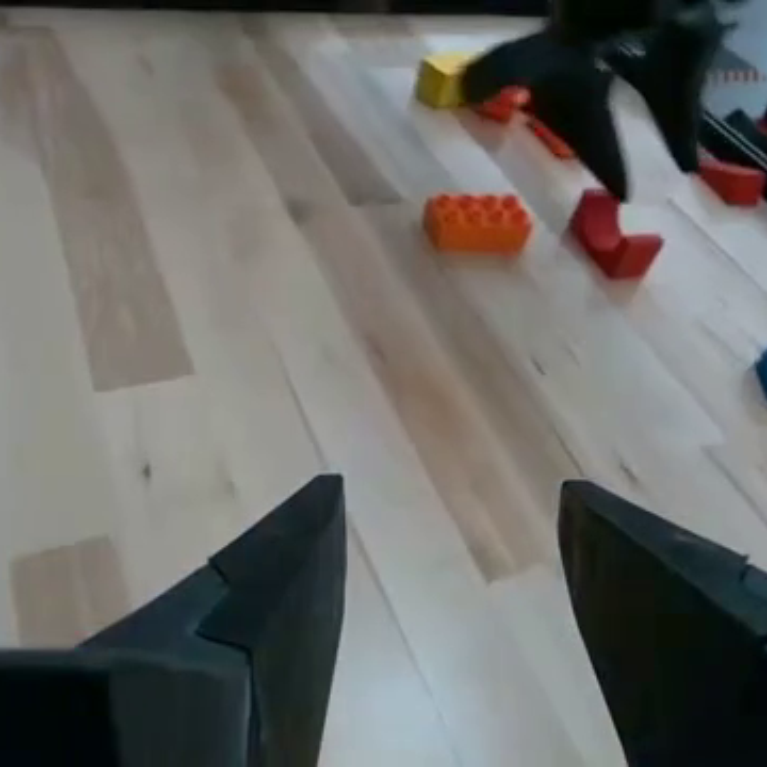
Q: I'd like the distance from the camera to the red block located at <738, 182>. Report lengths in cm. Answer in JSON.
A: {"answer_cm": 55.4}
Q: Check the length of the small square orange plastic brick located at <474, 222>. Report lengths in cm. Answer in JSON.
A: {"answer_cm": 6.8}
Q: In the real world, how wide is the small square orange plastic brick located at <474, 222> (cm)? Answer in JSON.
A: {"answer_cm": 3.6}
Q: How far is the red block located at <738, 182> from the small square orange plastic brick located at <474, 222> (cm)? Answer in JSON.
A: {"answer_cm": 26.3}
